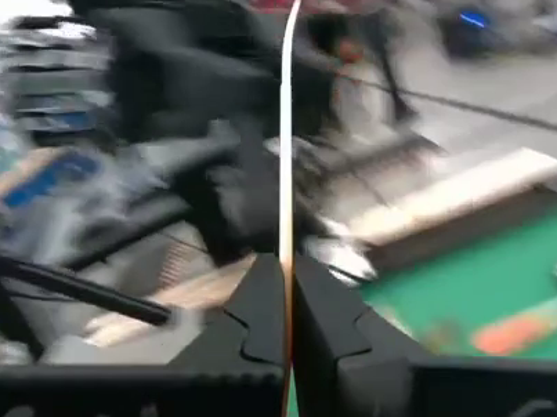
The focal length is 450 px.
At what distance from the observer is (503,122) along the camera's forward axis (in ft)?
10.44

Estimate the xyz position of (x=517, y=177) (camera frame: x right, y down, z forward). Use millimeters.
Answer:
(327, -43, 648)

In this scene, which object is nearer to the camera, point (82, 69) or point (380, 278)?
point (82, 69)

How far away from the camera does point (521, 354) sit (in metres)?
0.41

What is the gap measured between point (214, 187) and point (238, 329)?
95.0cm

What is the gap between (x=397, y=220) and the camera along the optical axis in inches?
26.38

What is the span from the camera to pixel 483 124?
3.27 metres

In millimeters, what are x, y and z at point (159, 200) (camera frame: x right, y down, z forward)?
(-278, -18, 1028)

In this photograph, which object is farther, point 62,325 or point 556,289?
point 62,325

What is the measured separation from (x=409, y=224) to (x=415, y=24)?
4.16 metres

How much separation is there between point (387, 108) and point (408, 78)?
0.62 meters

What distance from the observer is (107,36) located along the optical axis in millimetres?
188

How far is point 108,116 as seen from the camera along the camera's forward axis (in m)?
0.20

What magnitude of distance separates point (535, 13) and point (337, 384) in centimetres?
498.7

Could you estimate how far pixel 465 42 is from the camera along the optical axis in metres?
4.27

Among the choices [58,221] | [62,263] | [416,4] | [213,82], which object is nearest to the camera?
[213,82]

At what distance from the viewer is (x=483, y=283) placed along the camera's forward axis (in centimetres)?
50.4
